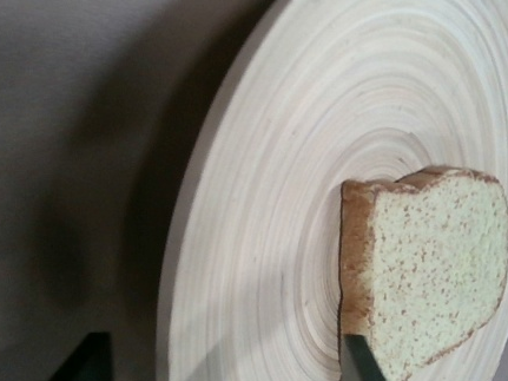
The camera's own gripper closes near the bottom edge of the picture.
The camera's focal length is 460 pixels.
### How far forward until the jaws are level with the bread @ (x=424, y=238)?
Around 8 centimetres to go.

### How far do I need to slide sideways to line up with the bread @ (x=424, y=238)?
10 centimetres to the right.

